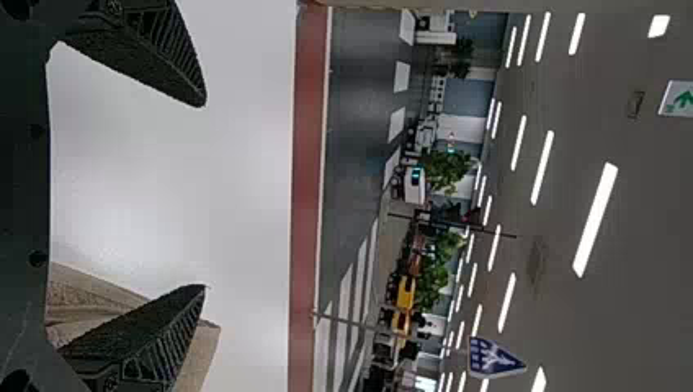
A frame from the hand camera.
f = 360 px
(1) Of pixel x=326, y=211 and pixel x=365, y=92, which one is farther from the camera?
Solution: pixel x=365, y=92
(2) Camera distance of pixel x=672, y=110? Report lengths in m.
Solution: 2.39 meters
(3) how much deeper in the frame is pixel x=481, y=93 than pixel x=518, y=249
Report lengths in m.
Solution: 7.57 meters
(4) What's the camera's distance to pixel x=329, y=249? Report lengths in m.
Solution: 4.08 meters
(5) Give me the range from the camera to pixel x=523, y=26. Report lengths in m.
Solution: 9.56 meters
